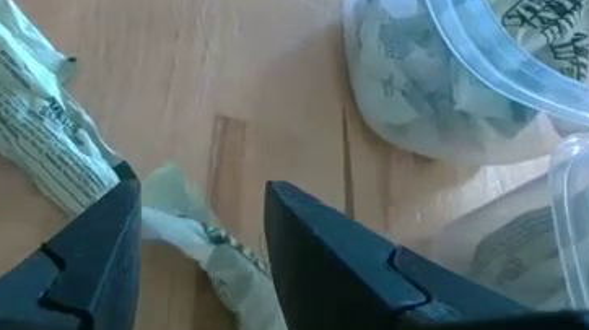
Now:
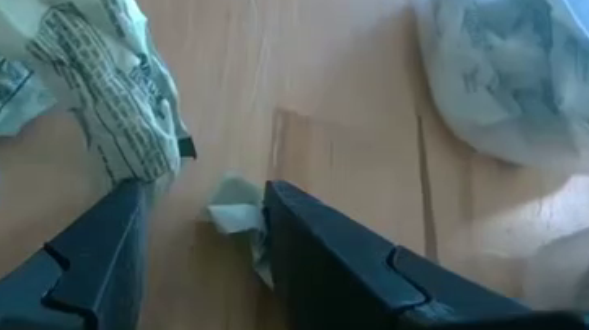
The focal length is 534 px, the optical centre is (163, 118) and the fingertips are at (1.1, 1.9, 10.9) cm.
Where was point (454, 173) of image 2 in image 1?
[375, 167]
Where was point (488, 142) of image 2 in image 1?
[404, 139]
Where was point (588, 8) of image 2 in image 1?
[457, 35]
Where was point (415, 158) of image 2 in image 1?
[340, 155]
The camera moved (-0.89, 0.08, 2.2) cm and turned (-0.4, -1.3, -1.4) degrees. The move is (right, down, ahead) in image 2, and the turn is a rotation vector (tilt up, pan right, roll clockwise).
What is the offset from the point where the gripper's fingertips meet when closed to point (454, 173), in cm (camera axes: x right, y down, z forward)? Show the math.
Match in image 1: (375, 167)
Lens distortion: small
With the camera's turn undone = (375, 167) rotated by (0.4, 1.3, 1.4) degrees = (388, 169)
Shift in x = 388 − 454 = -66 px
Pixels from centre = 388 − 163 = 225 px
Depth = (focal length × move right − pixels from centre × move ahead) ÷ shift = (534 × (-0.89) − 225 × 2.2) ÷ (-66) = (-475.26 − 495) ÷ (-66) = -970.26 ÷ (-66) = 14.7 cm
Right of the camera = (x − centre x) × depth ÷ focal length = (454 − 163) × 14.7 ÷ 534 = 8.0 cm
Down from the camera = (y − centre y) × depth ÷ focal length = (173 − 118) × 14.7 ÷ 534 = 1.5 cm
Offset = (right, down, depth) − fingertips = (8.0, 1.5, 14.7) − (1.1, 1.9, 10.9) = (6.9, -0.4, 3.8) cm
If I closed now, would that point be between the fingertips? no
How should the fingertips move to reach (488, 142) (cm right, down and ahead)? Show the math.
Match in image 1: (404, 139)
Lens distortion: small
With the camera's turn undone = (404, 139) rotated by (0.4, 1.3, 1.4) degrees = (418, 142)
Shift in x = 418 − 488 = -70 px
Pixels from centre = 418 − 163 = 255 px
Depth = (focal length × move right − pixels from centre × move ahead) ÷ shift = (534 × (-0.89) − 255 × 2.2) ÷ (-70) = (-475.26 − 561) ÷ (-70) = -1036.26 ÷ (-70) = 14.8 cm
Right of the camera = (x − centre x) × depth ÷ focal length = (488 − 163) × 14.8 ÷ 534 = 9.0 cm
Down from the camera = (y − centre y) × depth ÷ focal length = (142 − 118) × 14.8 ÷ 534 = 0.7 cm
Offset = (right, down, depth) − fingertips = (9.0, 0.7, 14.8) − (1.1, 1.9, 10.9) = (7.9, -1.2, 3.9) cm
If I closed now, would that point be between the fingertips? no
